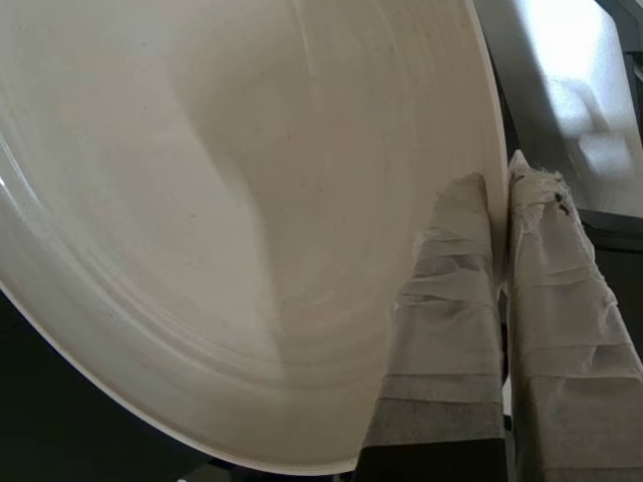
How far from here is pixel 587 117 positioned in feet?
1.342

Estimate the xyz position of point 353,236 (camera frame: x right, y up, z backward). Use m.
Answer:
(0.010, 0.001, -0.191)

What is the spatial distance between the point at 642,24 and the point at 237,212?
32.7cm

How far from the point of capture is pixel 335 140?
0.611ft

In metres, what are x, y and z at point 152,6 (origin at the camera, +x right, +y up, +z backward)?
(-0.048, 0.069, -0.198)

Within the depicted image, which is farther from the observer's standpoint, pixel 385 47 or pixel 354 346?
pixel 354 346

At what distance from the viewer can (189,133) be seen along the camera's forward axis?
216 mm

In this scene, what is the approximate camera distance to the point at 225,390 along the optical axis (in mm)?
220

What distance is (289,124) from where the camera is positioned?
196 millimetres

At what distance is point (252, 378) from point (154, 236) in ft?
0.190

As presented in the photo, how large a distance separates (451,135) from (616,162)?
0.317m

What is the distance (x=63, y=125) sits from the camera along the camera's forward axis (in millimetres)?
222

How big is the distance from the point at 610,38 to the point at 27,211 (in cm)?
34.7

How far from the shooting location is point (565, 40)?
0.396 metres

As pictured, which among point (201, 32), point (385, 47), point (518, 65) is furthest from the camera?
point (518, 65)

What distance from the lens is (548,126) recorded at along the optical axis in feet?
1.382

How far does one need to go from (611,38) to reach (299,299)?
1.003ft

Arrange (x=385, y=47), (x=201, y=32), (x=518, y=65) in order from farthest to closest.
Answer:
(x=518, y=65) > (x=201, y=32) > (x=385, y=47)

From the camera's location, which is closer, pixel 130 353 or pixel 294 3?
pixel 294 3

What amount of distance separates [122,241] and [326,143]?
0.083m

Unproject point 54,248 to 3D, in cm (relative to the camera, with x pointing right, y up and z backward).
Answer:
(-8.6, -0.2, -23.2)

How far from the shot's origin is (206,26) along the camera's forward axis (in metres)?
0.194

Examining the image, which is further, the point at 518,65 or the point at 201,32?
the point at 518,65
